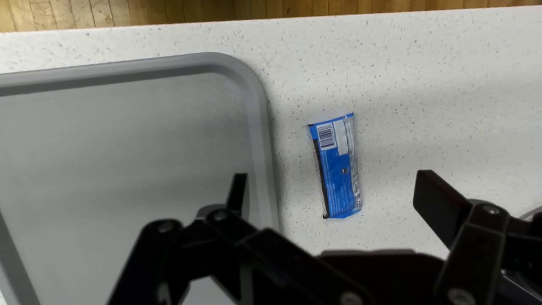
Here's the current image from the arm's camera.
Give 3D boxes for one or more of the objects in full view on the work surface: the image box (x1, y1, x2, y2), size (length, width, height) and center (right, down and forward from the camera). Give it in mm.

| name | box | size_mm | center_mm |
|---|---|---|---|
| blue snack bar package | [308, 113, 362, 219] | [127, 52, 19] | [81, 20, 376] |

